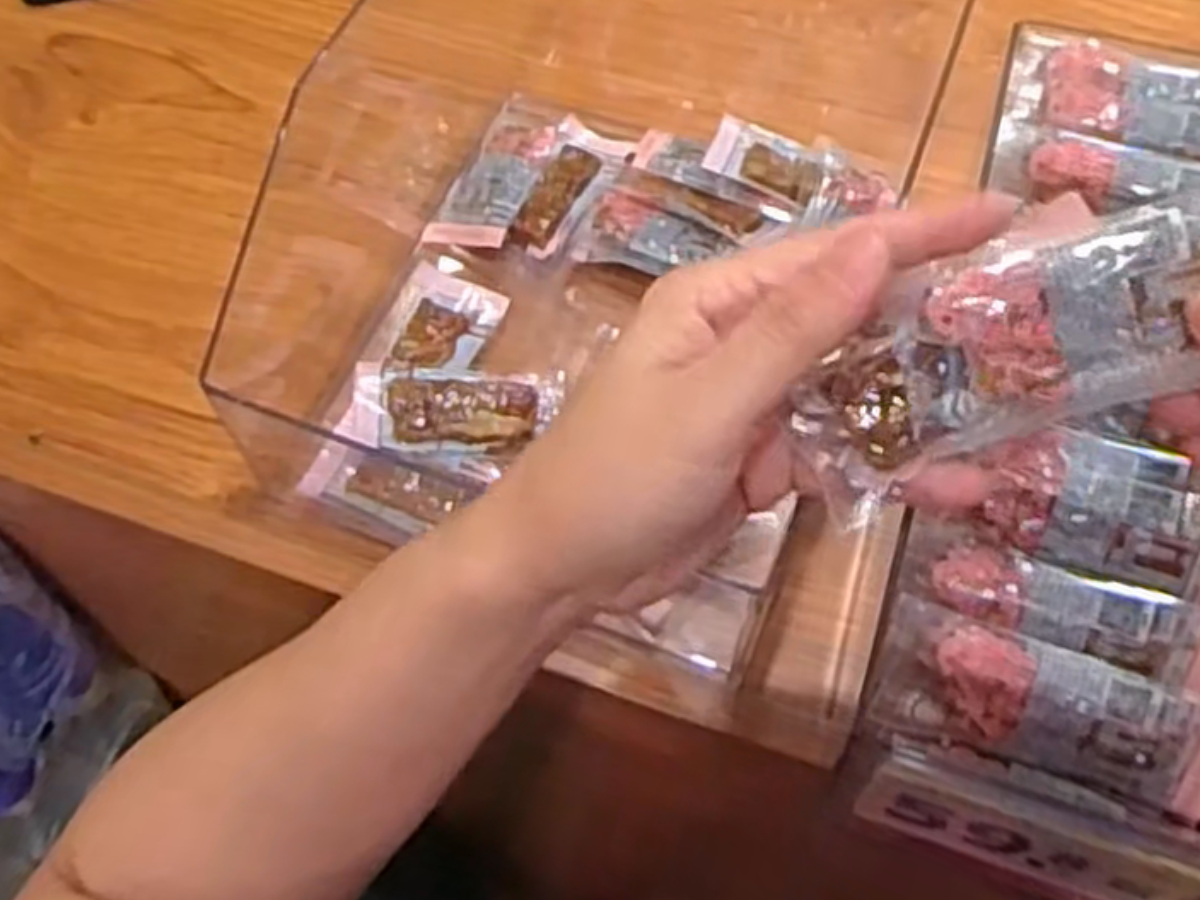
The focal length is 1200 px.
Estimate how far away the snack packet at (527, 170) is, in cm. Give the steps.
Endpoints: (420, 243), (635, 145)
True size ~ 11.3 cm
Apparent size = sqrt((635 - 420)**2 + (243 - 145)**2) = 236 px
Depth = focal length * true size / apparent size = 1200 * 11.3 / 236 = 57.5 cm
